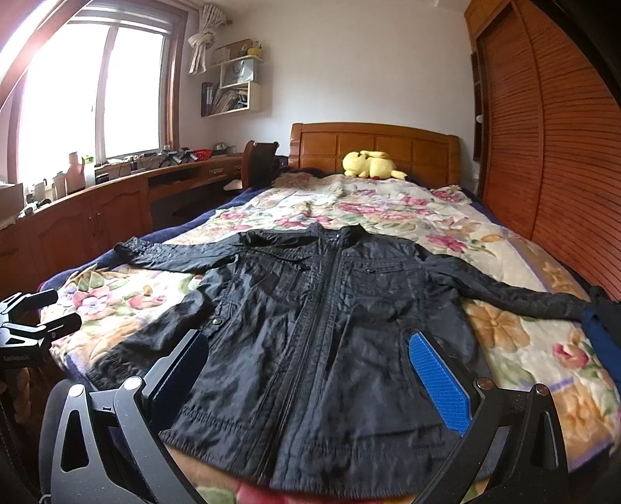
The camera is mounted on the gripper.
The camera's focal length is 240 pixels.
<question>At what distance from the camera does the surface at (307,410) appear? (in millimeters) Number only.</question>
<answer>204</answer>
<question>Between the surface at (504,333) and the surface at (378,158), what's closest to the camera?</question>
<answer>surface at (504,333)</answer>
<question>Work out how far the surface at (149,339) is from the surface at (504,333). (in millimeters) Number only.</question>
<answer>572</answer>
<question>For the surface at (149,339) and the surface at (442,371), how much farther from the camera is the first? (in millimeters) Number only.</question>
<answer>207</answer>
